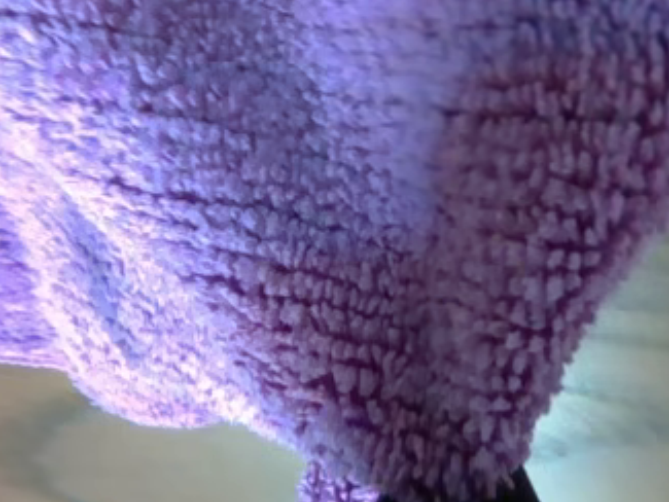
Input: Who's farther from the camera here, the spot at pixel (x=223, y=282) or the spot at pixel (x=630, y=3)?
Output: The spot at pixel (x=223, y=282).
Input: Tell me if the spot at pixel (x=276, y=494) is farther away than the spot at pixel (x=560, y=252).
Output: Yes.
Input: I want to know how far the spot at pixel (x=106, y=348) is from the camera. No need to be exact.
Output: About 15 centimetres.
